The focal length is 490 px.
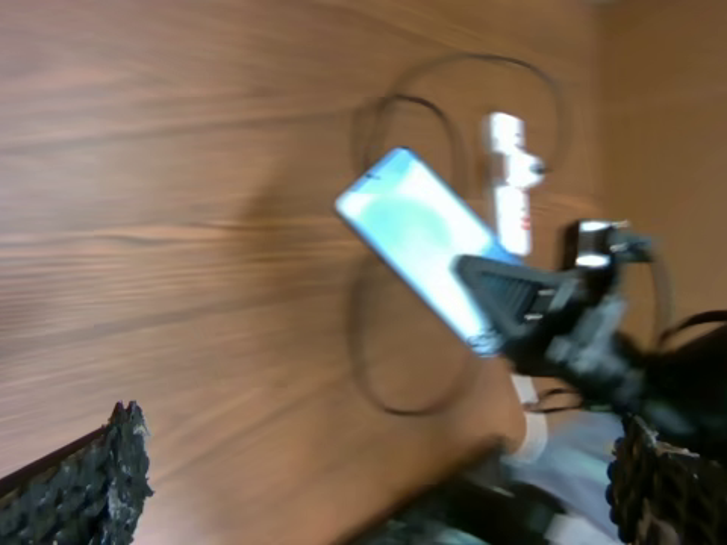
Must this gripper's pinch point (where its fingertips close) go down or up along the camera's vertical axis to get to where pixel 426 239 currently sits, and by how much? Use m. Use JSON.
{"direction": "up", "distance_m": 0.058}

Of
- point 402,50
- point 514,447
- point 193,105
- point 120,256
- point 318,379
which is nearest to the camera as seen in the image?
point 120,256

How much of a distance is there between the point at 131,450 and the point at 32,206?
0.332m

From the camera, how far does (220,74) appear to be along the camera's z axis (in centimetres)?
44.3

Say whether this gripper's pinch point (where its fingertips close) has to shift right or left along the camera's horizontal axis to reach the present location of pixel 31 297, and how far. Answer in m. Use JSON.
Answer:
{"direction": "left", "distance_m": 0.237}

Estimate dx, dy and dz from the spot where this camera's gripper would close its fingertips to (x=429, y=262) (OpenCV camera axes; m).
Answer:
(0.044, -0.041, 0.261)

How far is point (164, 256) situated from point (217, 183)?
80 millimetres

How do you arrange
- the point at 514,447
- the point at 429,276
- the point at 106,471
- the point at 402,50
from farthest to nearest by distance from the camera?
the point at 514,447 > the point at 402,50 > the point at 429,276 > the point at 106,471

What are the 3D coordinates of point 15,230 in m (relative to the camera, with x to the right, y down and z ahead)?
(-0.240, -0.029, 0.348)

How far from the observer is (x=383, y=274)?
0.588 meters

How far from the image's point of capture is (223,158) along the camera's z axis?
1.469 ft

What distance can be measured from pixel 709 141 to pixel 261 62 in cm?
81.6

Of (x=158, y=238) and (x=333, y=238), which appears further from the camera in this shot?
(x=333, y=238)

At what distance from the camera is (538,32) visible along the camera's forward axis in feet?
2.650

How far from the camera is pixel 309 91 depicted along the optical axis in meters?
0.507

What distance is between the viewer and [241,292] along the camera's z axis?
46.4 cm

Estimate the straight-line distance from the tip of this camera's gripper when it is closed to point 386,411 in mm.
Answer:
526

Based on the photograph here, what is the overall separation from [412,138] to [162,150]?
0.310 metres

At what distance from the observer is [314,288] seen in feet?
1.709

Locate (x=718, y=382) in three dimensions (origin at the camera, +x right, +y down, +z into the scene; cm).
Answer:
(22.3, 6.9, 29.7)

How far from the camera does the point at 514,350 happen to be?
0.349m

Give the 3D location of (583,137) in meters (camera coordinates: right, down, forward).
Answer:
(0.431, -0.265, 0.941)

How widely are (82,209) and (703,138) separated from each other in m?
0.975

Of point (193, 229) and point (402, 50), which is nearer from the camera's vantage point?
point (193, 229)

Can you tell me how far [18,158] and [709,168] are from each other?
1.007 meters

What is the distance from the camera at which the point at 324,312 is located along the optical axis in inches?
20.94
